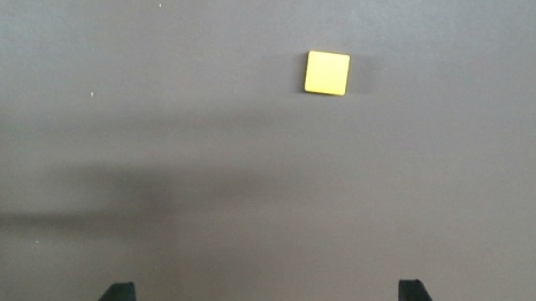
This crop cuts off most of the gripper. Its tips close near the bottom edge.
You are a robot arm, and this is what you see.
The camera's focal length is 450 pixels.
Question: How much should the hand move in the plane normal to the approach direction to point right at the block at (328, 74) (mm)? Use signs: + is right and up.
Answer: +53, +80

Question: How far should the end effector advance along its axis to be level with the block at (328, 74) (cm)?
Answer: 40.3

